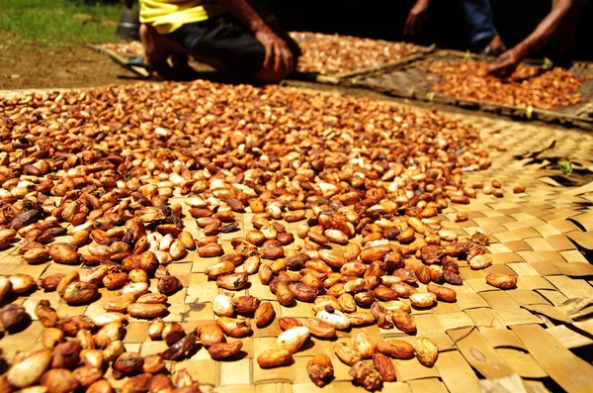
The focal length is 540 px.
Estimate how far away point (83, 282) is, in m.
0.880
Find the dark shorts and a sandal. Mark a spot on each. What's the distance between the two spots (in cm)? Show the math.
Dark shorts: pixel (223, 44), depth: about 182.1 cm
Sandal: pixel (143, 66), depth: about 188.5 cm
Difference in the image plane: about 29.5 cm
Depth difference = 188.5 - 182.1 = 6.4 cm
Straight-line distance = sqrt(difference in the image plane^2 + depth difference^2) = sqrt(29.5^2 + 6.4^2) = 30.2 cm
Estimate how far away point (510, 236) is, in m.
1.038
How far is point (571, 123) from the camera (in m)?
1.607
